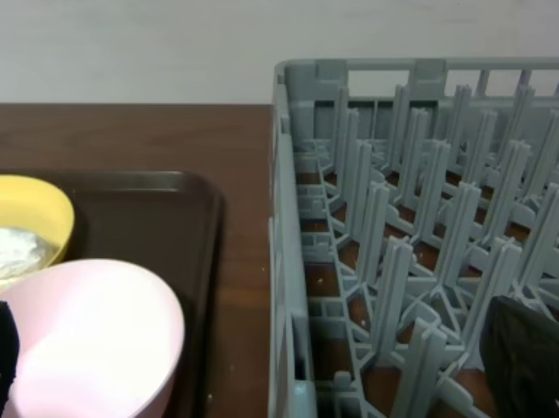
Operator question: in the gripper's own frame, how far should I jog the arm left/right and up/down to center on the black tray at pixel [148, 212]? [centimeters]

Go 8.1 cm left and 13.4 cm down.

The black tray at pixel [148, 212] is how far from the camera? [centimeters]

I'd say 41.2 cm.

